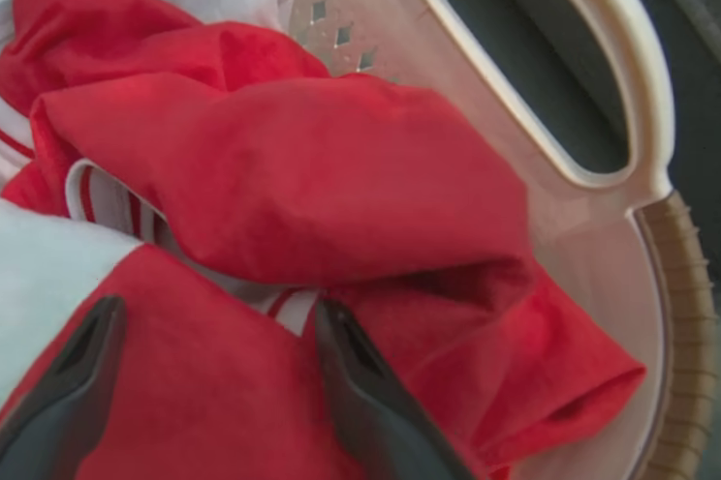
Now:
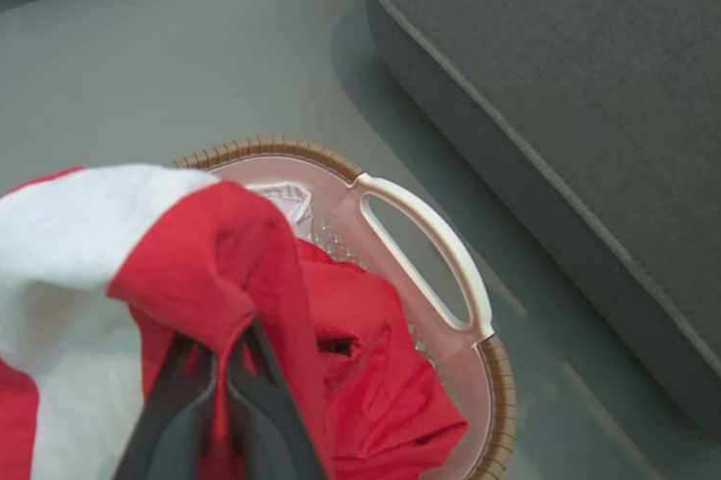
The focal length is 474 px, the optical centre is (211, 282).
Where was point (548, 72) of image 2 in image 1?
out of view
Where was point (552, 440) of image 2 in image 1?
hidden
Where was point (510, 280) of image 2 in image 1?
hidden
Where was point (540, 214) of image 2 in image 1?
hidden
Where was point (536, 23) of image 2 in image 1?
out of view
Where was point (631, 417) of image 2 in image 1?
hidden
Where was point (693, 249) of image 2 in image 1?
out of view
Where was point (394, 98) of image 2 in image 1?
out of view
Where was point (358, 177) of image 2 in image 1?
out of view
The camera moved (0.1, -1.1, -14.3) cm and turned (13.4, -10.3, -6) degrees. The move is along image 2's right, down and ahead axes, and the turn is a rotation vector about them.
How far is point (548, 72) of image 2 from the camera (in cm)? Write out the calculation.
In image 1: out of view, so can't triangulate
Estimated depth ≈ 30.6 cm
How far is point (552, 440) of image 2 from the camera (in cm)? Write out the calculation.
In image 1: hidden, so can't triangulate
Estimated depth ≈ 38.2 cm
